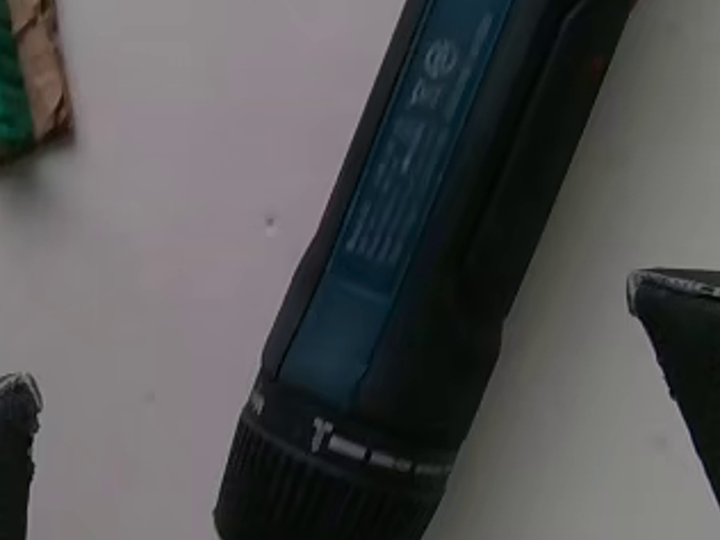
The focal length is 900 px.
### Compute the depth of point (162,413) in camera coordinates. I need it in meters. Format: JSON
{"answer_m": 0.175}

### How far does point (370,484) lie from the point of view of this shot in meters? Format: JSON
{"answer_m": 0.135}

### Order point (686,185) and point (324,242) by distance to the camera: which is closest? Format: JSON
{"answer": "point (324,242)"}

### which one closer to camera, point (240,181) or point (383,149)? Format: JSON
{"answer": "point (383,149)"}

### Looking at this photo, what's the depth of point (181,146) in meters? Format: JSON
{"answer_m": 0.175}

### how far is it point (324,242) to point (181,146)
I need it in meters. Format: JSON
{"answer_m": 0.051}

